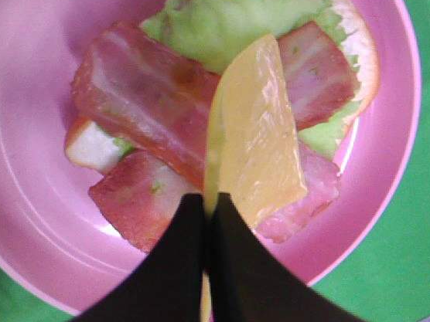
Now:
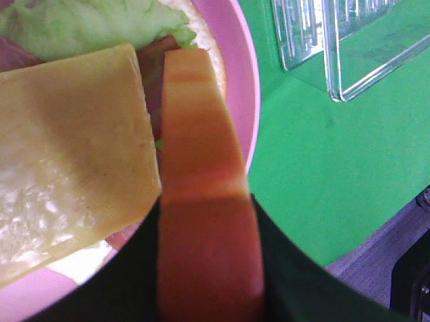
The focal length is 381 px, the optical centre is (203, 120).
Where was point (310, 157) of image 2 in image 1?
out of view
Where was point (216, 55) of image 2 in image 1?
[365, 36]
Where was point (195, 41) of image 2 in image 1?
[340, 24]
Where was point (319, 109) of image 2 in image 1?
out of view
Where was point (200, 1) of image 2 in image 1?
out of view
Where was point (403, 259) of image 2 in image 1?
out of view
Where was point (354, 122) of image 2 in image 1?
out of view
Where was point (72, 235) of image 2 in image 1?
hidden
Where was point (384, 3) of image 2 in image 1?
out of view
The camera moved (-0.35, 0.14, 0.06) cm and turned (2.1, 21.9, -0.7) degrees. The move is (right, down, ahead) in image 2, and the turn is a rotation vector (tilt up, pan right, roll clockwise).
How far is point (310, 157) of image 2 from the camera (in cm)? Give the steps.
Match in image 1: out of view, so can't triangulate
Estimated depth: about 30.4 cm
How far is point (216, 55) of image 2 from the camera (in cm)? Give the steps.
Match in image 1: (365, 36)
Lens distortion: small
With the camera's turn undone = (365, 36) rotated by (-2.1, -21.9, 0.7) degrees = (211, 58)
Shift in x = 211 - 216 = -5 px, too small to triangulate
Estimated depth: about 19.1 cm
